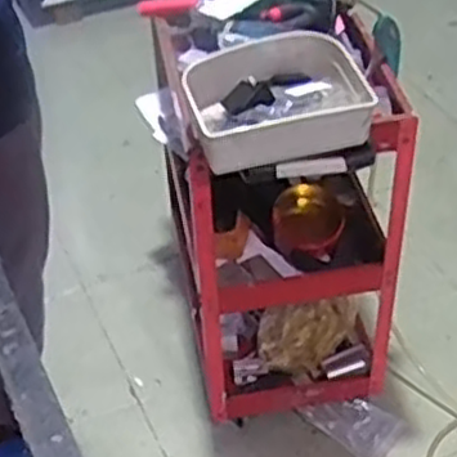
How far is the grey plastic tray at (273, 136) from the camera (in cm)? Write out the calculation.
Edges: (191, 124), (368, 80)
Physical span: about 27.9 cm
Span in pixels = sqrt((368 - 191)^2 + (124 - 80)^2) = 182 px
Focal length: about 860 px
Depth = focal length * physical span / span in pixels = 860 * 27.9 / 182 = 131.8 cm
